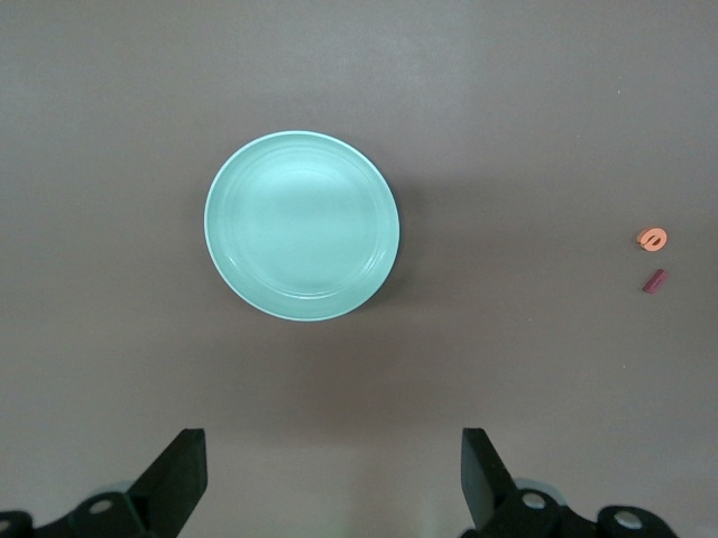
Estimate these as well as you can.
- How far away does the spot at <401, 140> sit from the point where this was shot? [inches]
= 17.1
- Let me know the depth of the spot at <654, 64>. [inches]
= 16.0
- Say whether the spot at <623, 26> is located less than 8.1 in from the camera that shot this.
= no
- Need depth of the spot at <563, 201> from the camera. [inches]
= 17.7
- What's the straight distance from the spot at <426, 193> over to the spot at <623, 26>? [inches]
= 9.1
